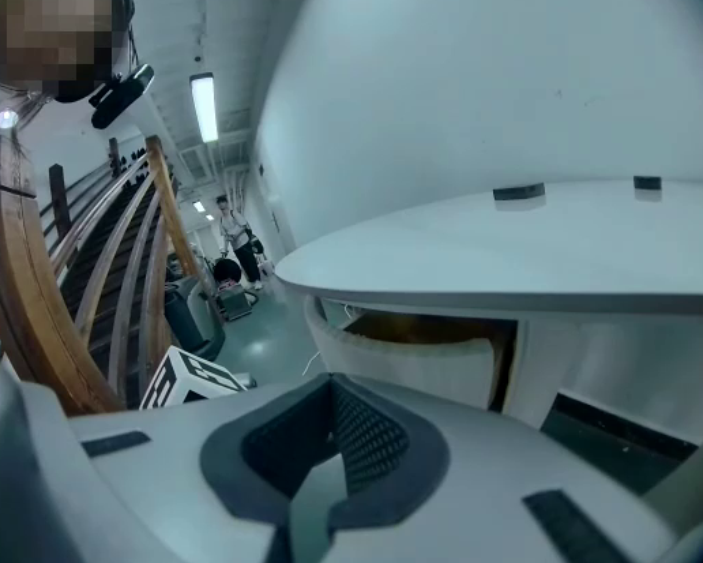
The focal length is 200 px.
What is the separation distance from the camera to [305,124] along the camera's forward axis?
1219 millimetres

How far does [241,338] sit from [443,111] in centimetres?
217.3

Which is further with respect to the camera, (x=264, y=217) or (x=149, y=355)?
(x=264, y=217)

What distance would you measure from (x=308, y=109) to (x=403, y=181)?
0.93m

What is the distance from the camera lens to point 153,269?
3.716 feet

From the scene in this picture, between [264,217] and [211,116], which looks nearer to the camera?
[211,116]

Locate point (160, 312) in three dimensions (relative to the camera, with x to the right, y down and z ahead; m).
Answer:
(-1.267, 0.226, 1.047)

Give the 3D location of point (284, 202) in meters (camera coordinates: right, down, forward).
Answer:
(-0.818, -0.968, 2.327)

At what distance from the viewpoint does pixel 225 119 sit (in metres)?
2.01

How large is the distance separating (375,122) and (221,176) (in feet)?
12.96

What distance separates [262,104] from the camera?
166.8 cm

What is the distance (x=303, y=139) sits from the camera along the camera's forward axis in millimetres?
1337

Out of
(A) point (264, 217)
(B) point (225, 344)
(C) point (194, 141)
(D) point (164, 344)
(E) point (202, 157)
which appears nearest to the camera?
(D) point (164, 344)

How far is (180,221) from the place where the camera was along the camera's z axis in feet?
5.74

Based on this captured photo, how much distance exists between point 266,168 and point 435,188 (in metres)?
2.53

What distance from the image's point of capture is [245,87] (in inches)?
63.46

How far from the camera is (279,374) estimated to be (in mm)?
1255
